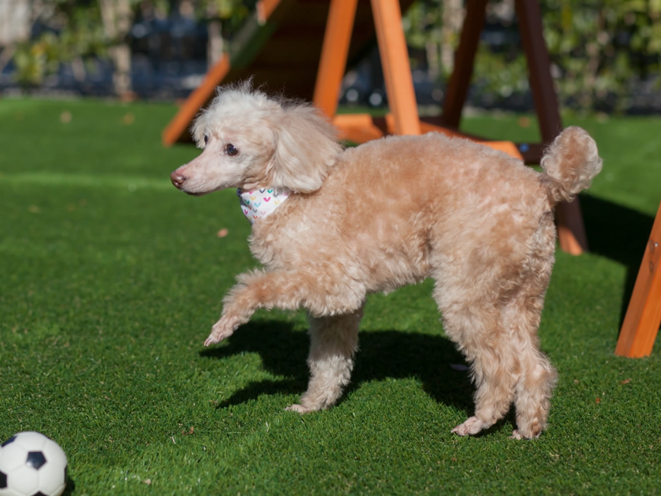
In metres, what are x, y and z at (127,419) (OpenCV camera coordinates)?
(-0.82, 0.70, 3.03)

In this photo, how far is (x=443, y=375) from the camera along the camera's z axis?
11.7 ft

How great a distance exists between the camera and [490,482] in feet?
8.61

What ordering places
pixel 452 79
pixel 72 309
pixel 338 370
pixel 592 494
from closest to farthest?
pixel 592 494
pixel 338 370
pixel 72 309
pixel 452 79

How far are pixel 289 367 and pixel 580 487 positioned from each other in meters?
1.51

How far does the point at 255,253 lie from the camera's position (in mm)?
2959

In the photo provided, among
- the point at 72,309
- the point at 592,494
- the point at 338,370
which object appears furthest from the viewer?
the point at 72,309

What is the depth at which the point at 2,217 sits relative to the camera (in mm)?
6208

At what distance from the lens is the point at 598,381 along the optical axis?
11.4 feet

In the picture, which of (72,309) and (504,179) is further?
(72,309)

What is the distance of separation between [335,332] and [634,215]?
14.9 ft

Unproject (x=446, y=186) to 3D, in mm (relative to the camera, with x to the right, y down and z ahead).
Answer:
(413, -218, 2702)

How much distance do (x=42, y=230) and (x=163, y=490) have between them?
3885mm

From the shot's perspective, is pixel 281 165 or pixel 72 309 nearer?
pixel 281 165

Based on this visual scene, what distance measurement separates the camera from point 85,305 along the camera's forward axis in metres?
4.34

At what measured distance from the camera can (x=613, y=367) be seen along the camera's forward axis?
365cm

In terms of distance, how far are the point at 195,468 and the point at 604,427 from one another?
1.62m

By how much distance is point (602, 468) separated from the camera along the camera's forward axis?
2.72 metres

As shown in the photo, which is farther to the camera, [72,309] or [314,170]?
[72,309]

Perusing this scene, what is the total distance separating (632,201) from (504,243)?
16.9ft

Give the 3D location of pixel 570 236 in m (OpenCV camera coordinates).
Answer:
(1.78, -0.08, 5.62)

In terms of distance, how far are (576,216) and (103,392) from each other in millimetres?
3824

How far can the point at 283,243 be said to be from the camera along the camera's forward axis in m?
2.82
